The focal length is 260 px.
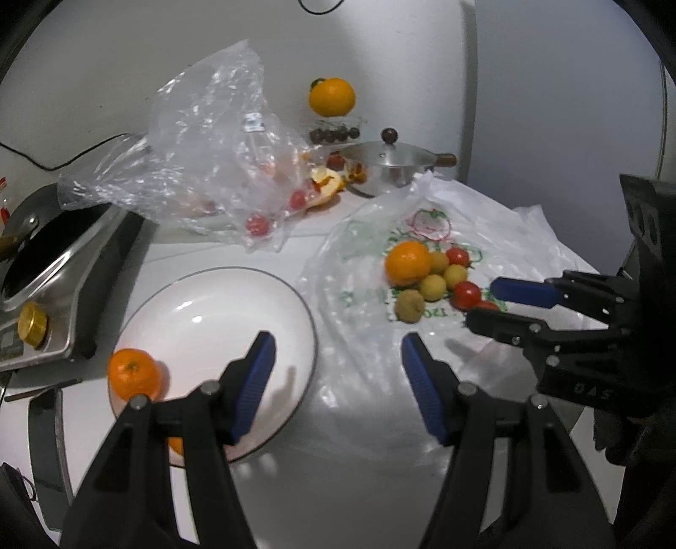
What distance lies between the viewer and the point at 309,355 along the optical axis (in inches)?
6.35

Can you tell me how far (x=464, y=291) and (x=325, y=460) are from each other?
17.5 centimetres

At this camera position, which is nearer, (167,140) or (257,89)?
(167,140)

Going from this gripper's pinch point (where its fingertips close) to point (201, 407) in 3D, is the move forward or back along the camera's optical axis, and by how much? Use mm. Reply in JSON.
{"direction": "back", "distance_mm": 68}

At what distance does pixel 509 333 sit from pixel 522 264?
183 millimetres

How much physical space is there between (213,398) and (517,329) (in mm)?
147

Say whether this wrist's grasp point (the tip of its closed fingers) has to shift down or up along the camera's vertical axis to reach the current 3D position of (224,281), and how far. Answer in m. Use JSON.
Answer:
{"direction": "up", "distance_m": 0.027}

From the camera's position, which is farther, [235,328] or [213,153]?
[213,153]

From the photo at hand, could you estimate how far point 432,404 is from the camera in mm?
72

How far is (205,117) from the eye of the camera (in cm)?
23.5

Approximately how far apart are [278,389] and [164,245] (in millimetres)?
310

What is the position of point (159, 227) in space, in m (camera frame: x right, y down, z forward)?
(-0.319, -0.082, 0.384)

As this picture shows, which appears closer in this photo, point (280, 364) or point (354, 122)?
point (280, 364)

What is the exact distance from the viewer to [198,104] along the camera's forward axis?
221 mm

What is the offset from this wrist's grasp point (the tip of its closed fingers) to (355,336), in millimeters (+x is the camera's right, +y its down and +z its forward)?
(15, 16, 71)

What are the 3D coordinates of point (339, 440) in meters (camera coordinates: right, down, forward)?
(0.002, 0.105, 0.138)

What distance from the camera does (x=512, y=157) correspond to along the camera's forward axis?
1.505 feet

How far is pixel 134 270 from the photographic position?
28.9cm

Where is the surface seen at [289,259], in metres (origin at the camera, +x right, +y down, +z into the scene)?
(-0.053, -0.014, 0.291)

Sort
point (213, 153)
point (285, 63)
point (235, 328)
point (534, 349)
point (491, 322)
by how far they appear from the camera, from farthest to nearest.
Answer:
point (285, 63)
point (213, 153)
point (235, 328)
point (491, 322)
point (534, 349)

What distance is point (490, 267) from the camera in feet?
0.857

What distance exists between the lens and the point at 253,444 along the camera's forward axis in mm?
118

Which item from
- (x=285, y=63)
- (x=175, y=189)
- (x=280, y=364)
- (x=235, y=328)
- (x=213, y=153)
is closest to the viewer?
(x=280, y=364)

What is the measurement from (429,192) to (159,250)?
0.381 m

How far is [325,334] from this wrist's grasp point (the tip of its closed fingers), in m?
0.070

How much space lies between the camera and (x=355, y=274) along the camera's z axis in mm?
257

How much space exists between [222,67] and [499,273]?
419mm
